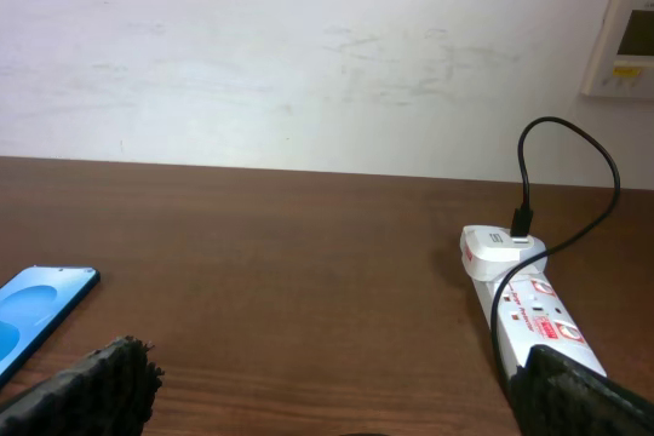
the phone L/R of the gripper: left
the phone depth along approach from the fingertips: 0.17m
